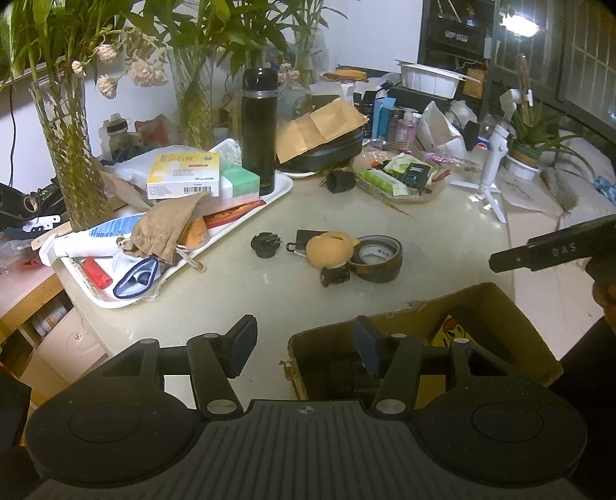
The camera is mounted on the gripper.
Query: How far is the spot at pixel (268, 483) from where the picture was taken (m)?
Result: Roughly 0.038 m.
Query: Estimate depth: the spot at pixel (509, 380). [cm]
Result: Roughly 6.0 cm.
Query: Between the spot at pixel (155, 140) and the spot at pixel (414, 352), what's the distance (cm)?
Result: Roughly 87.6 cm.
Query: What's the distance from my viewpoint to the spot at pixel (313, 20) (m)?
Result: Roughly 0.655 m.
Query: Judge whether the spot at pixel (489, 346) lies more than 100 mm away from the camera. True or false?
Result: True.
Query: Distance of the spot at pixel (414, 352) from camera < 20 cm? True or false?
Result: True.
